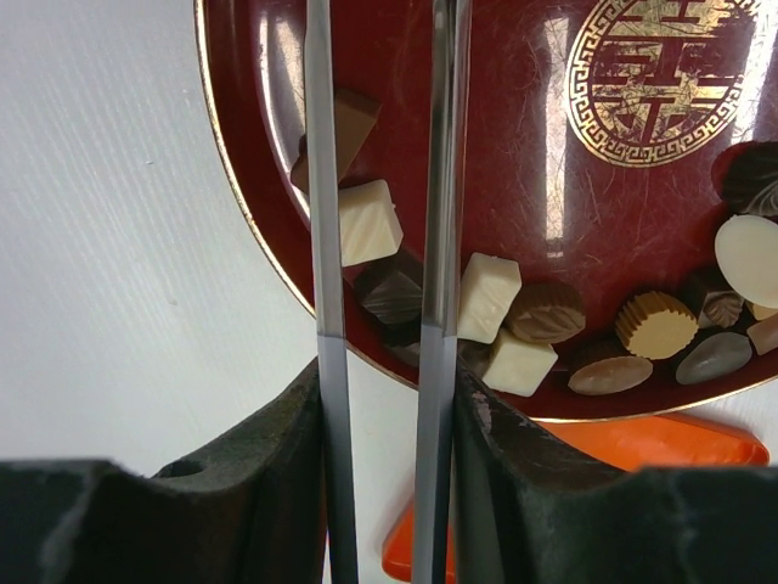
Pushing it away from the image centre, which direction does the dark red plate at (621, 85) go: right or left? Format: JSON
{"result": "right"}
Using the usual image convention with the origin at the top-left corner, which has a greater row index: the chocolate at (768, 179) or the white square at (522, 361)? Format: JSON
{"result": "the white square"}
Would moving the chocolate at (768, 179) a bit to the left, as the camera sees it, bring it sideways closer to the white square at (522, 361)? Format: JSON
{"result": "yes"}
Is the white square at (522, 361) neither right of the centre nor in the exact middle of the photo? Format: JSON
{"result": "no"}
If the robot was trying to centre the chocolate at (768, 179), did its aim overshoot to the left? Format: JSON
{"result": "yes"}
